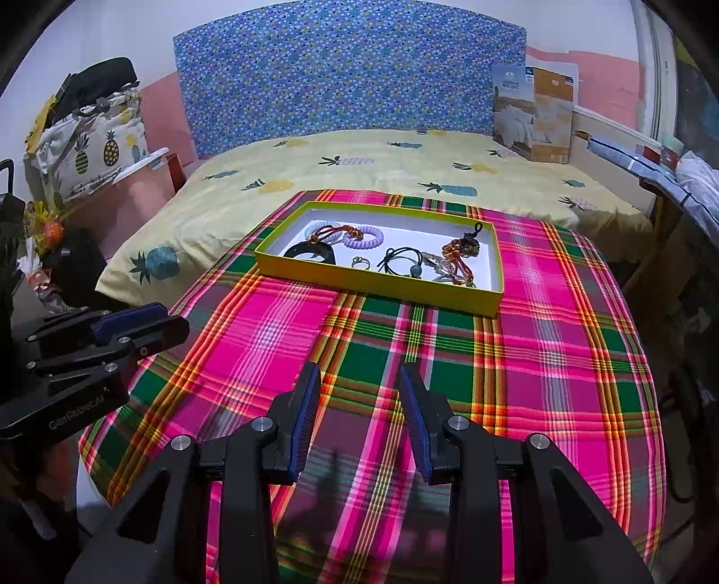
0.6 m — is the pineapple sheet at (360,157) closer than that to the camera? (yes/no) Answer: no
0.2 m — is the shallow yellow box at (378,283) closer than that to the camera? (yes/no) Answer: no
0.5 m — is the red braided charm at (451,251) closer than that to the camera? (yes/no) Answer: yes
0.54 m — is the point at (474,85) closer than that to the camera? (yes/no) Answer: no
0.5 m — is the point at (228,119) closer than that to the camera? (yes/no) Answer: no
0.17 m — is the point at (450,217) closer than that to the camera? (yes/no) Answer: no
